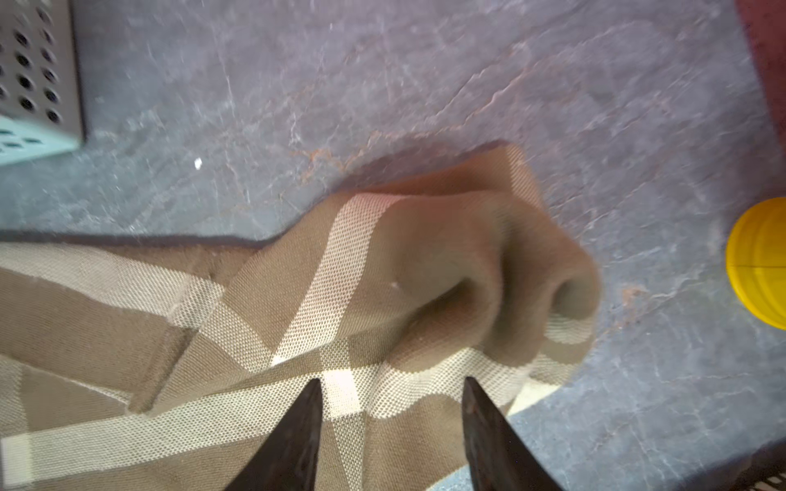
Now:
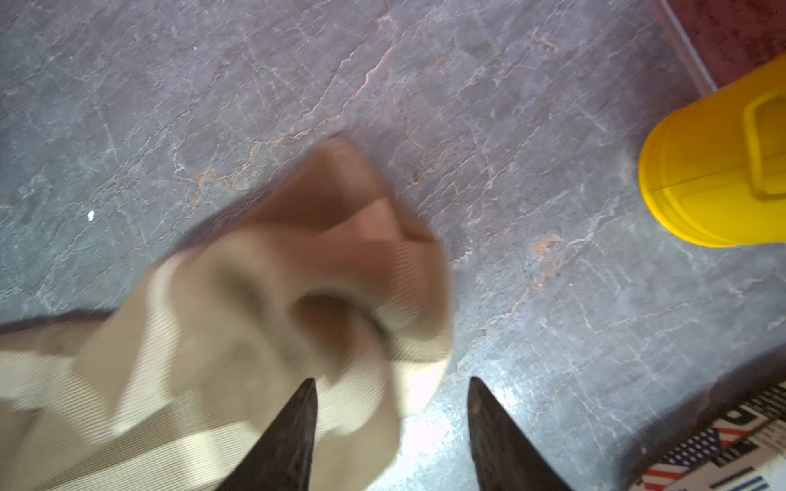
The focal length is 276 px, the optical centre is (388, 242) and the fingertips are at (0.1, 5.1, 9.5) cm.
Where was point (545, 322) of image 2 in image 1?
[619, 363]
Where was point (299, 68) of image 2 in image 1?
[430, 72]
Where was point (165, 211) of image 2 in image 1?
[274, 177]
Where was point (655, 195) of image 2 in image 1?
[741, 271]
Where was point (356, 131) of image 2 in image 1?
[475, 145]
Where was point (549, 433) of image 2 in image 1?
[604, 464]
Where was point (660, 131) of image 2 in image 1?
[757, 213]
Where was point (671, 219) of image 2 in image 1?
[751, 296]
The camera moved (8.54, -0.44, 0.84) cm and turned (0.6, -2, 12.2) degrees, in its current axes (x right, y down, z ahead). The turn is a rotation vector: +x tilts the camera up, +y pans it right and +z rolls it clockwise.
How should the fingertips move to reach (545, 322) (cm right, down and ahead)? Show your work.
Match in image 1: (619, 363)
Lens distortion: small
With the camera's turn undone = (619, 363) rotated by (-0.6, 2, -12.2) degrees = (658, 316)
Disparity in x = 658 - 545 = 113 px
Pixels from centre = 658 - 388 = 270 px
Depth = (focal length * move right - pixels from centre * move ahead) / disparity = (276 * 8.54 - 270 * 0.84) / 113 = (2357.04 - 226.8) / 113 = 2130.24 / 113 = 18.9 cm
Right of the camera ≈ 10.8 cm
Down from the camera ≈ 5.1 cm
Offset = (right, down, depth) - fingertips = (10.8, 5.1, 18.9) - (0.1, 5.1, 9.5) = (10.7, 0.0, 9.4) cm
Between the fingers? no
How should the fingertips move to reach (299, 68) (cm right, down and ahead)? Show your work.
Match in image 1: (430, 72)
Lens distortion: small
With the camera's turn undone = (430, 72) rotated by (-0.6, 2, -12.2) degrees = (403, 69)
Disparity in x = 403 - 299 = 104 px
Pixels from centre = 403 - 388 = 15 px
Depth = (focal length * move right - pixels from centre * move ahead) / disparity = (276 * 8.54 - 15 * 0.84) / 104 = (2357.04 - 12.6) / 104 = 2344.44 / 104 = 22.5 cm
Right of the camera ≈ -7.3 cm
Down from the camera ≈ -13.2 cm
Offset = (right, down, depth) - fingertips = (-7.3, -13.2, 22.5) - (0.1, 5.1, 9.5) = (-7.4, -18.3, 13.0) cm
Between the fingers? no
